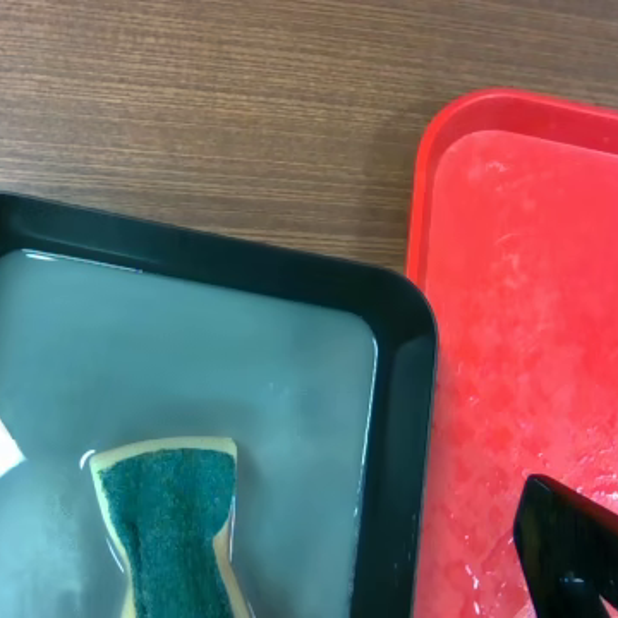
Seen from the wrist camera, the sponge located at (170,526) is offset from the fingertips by 0.023 metres to the left.
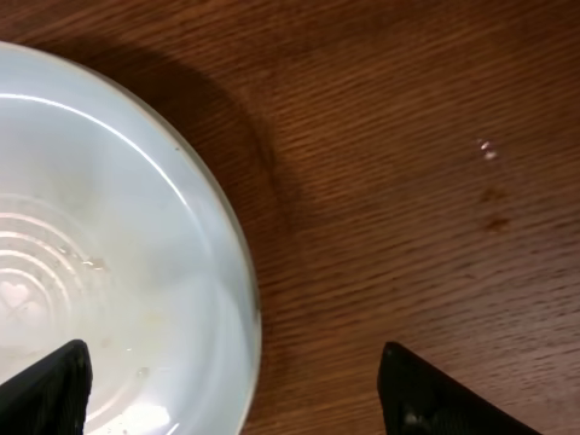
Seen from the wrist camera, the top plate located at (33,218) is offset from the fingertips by 0.076 metres to the left.
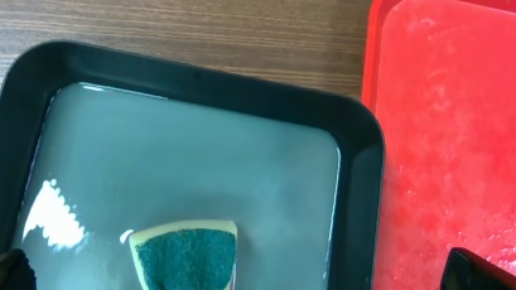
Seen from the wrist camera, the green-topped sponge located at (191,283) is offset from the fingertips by 0.022 metres to the left.
